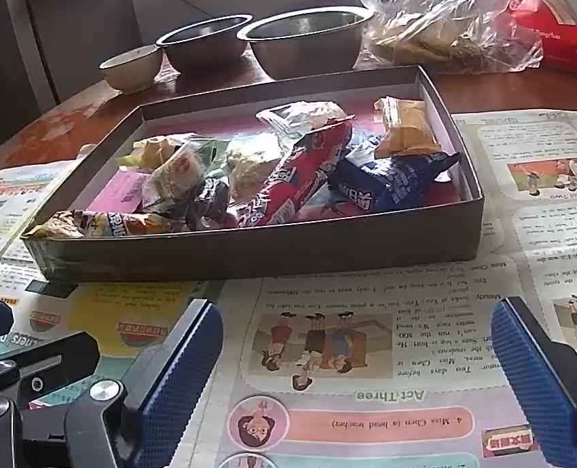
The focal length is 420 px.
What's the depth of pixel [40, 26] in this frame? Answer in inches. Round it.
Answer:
34in
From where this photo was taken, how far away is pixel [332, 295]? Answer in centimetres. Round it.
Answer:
22cm
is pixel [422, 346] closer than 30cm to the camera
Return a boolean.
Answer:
True
